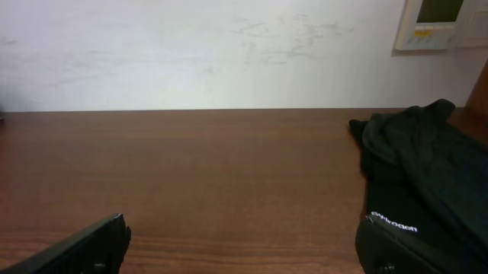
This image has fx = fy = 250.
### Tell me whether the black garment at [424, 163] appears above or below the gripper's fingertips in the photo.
Above.

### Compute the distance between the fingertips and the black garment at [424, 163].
About 39.7 centimetres.

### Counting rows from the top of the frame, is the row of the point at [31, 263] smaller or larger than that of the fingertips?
Larger.

